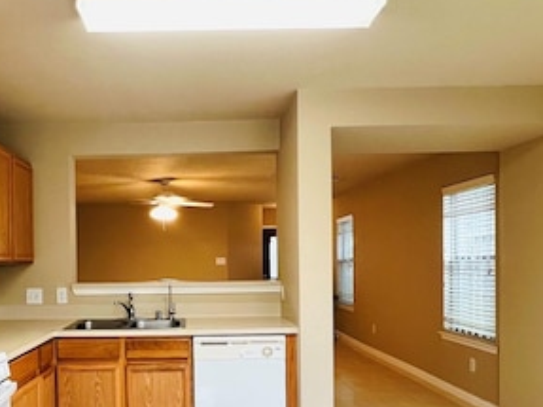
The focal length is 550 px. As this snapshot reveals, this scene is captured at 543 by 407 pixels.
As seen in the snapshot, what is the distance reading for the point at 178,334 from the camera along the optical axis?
11.4 feet

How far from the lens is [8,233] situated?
11.2 ft

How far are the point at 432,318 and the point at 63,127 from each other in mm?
4168

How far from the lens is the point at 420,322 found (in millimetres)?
6244

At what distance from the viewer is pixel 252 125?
4.35 meters

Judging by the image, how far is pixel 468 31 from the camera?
2.92 m

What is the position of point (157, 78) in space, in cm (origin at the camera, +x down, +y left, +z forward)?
(-71, 68, 326)

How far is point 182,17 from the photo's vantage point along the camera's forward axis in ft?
7.75

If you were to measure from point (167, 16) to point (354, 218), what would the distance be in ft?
20.8

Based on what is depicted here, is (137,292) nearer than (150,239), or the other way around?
(137,292)

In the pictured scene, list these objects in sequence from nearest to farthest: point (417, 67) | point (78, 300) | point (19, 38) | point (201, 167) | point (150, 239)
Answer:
point (19, 38)
point (417, 67)
point (78, 300)
point (201, 167)
point (150, 239)

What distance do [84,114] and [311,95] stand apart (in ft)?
5.29

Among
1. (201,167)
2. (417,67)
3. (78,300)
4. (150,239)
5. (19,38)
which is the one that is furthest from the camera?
(150,239)

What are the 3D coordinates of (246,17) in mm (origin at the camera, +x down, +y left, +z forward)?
(-752, 124, 2411)

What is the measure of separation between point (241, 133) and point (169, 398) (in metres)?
2.05

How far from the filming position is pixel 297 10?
7.87 ft

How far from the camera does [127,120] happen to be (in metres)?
4.13

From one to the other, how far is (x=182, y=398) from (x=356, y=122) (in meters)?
2.09

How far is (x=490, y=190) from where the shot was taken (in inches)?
200

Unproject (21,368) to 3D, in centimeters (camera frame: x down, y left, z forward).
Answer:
(89, 136, 273)

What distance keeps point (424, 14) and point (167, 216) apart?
5.98m

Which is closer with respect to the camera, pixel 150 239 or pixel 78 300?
pixel 78 300

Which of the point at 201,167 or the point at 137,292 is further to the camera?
the point at 201,167
